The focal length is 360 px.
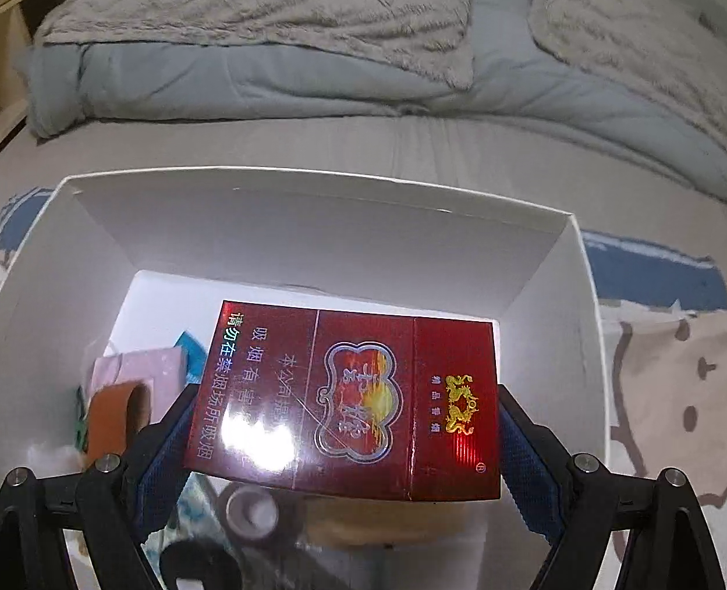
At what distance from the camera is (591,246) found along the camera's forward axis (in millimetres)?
304

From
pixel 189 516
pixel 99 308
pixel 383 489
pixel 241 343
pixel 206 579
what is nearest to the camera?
pixel 383 489

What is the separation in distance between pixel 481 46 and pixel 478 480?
50.1cm

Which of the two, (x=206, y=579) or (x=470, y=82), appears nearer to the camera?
(x=206, y=579)

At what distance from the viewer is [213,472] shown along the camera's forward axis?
82 millimetres

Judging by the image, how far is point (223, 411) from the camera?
0.091m

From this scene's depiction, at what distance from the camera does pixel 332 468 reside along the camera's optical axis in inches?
3.33

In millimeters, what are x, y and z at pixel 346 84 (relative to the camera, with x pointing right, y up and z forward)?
(-19, 266, 398)

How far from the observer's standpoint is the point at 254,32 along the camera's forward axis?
36.9 cm

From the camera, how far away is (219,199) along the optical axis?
180mm

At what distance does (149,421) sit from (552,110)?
56.8 centimetres

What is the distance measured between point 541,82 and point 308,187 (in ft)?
1.384

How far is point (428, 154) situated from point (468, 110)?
11.6 centimetres

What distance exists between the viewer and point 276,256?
0.223 metres

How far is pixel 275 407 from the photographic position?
0.304 feet

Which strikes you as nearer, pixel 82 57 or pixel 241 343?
pixel 241 343

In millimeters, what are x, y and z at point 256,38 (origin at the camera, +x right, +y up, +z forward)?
(-138, 341, 373)

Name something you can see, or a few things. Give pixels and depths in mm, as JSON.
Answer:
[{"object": "red cigarette pack", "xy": [350, 402], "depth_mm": 94}]
